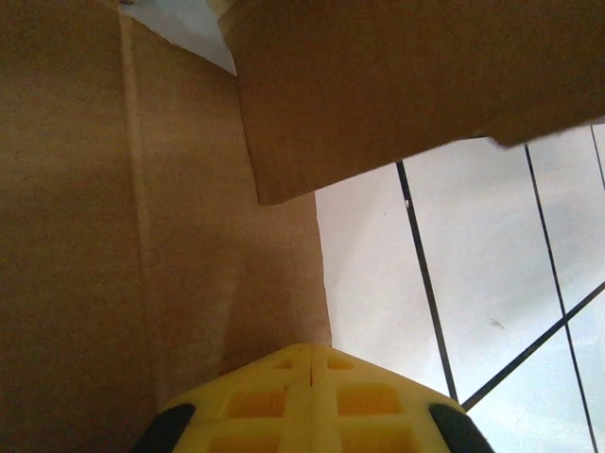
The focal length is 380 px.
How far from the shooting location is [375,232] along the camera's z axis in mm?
121

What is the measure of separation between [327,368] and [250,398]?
1.7 cm

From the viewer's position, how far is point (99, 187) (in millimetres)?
76

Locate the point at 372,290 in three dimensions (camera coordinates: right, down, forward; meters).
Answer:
(0.023, 0.019, 0.117)

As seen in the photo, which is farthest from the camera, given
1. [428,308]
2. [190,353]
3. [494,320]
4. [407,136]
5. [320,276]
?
[494,320]

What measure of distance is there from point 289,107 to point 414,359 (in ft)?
0.299

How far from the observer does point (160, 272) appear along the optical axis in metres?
0.081

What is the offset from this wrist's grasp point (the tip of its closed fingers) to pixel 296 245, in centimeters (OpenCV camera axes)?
(-0.3, -2.9, 0.8)

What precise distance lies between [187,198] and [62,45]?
3.9 centimetres

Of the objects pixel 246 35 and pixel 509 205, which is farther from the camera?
pixel 509 205

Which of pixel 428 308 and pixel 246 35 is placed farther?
pixel 428 308

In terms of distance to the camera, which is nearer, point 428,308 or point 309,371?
point 309,371

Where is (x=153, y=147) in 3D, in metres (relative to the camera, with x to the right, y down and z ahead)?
(-0.033, -0.018, 0.083)

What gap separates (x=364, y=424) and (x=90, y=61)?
0.087 metres

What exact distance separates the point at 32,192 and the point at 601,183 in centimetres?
30.5

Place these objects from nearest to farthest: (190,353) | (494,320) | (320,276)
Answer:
(190,353), (320,276), (494,320)

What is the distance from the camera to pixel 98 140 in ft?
0.251

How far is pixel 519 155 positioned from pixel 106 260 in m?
0.189

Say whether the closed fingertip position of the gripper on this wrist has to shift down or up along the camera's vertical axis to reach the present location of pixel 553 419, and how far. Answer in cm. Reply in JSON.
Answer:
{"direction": "down", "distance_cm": 5.4}

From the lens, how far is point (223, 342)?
87mm

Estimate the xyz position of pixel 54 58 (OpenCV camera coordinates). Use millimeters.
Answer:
(-49, -34, 73)

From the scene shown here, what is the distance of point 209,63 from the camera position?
0.093 metres

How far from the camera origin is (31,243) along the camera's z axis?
6.8 cm

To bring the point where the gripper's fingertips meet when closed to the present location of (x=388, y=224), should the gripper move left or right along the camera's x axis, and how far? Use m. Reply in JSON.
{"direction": "right", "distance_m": 0.028}

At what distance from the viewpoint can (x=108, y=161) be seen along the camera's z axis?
77 mm

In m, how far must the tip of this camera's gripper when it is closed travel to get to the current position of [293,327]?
0.010

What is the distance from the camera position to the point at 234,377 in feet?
0.244
